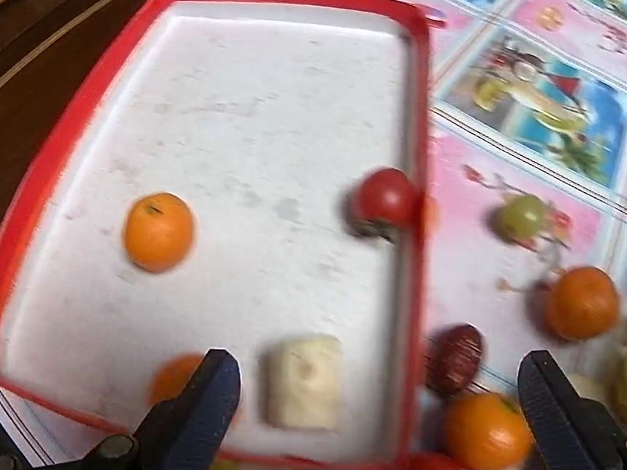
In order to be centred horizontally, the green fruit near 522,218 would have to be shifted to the left.
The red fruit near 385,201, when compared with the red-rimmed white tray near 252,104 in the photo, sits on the right.
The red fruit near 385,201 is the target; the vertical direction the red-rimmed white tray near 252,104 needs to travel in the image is down.
